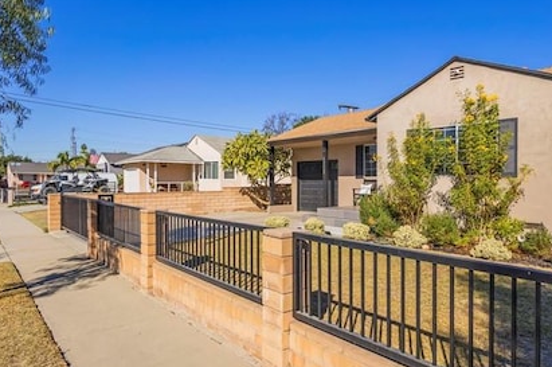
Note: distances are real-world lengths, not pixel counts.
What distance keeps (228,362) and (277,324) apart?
740 millimetres

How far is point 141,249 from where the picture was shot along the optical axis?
21.0 feet

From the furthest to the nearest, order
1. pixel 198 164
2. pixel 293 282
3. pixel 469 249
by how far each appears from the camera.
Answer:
1. pixel 198 164
2. pixel 469 249
3. pixel 293 282

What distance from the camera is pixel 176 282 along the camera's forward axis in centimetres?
549

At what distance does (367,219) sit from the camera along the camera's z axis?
1056 centimetres

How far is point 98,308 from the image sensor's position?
5764 mm

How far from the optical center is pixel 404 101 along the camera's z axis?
424 inches

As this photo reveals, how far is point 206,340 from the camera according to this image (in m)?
4.47

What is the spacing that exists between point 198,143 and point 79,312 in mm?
24477

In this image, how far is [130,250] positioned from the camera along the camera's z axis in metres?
7.03

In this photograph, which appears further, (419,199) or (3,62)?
(419,199)

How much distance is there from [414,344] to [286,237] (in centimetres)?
160

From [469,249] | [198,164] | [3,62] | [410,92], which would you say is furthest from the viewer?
[198,164]

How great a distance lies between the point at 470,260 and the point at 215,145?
88.0 ft

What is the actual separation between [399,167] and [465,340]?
269 inches

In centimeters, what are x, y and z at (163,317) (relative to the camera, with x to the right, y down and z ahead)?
(-141, 170, 526)

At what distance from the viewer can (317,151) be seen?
685 inches

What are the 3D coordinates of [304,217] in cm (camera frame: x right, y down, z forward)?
(117, 131, 1567)

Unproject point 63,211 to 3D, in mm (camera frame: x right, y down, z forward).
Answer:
(-6891, 898, 13798)

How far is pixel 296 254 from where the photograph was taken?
11.7ft

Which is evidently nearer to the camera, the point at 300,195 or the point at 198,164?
the point at 300,195

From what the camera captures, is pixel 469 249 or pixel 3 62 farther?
pixel 469 249

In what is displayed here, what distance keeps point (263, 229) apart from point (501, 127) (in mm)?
7475
